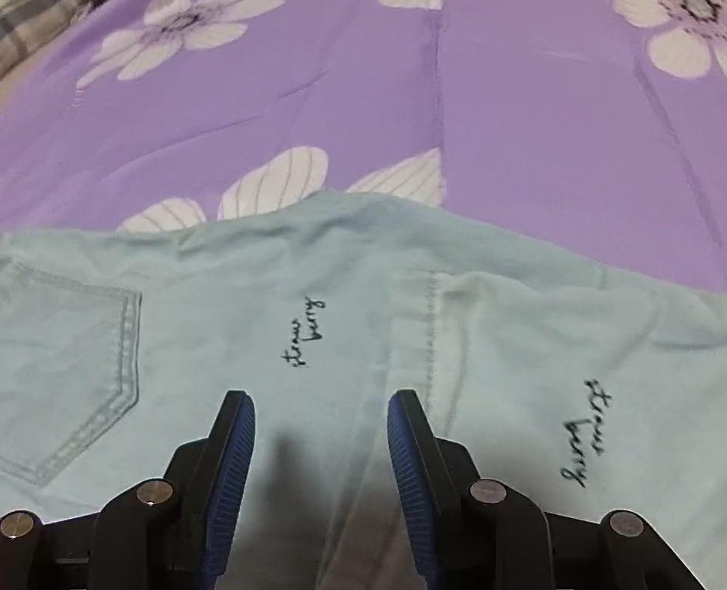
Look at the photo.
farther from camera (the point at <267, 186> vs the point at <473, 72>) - the point at <473, 72>
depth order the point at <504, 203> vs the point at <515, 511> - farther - the point at <504, 203>
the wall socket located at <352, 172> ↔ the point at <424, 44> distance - can't see any wall socket
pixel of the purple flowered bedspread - <518, 88>
